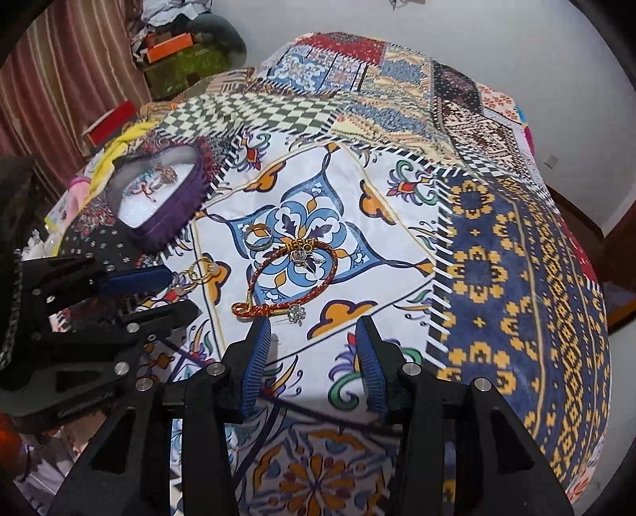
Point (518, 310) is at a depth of 102 mm.
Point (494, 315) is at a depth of 106 mm.
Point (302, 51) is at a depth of 445 mm.
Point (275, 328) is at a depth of 140 mm.
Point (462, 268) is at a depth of 133 mm.
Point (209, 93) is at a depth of 794 mm.
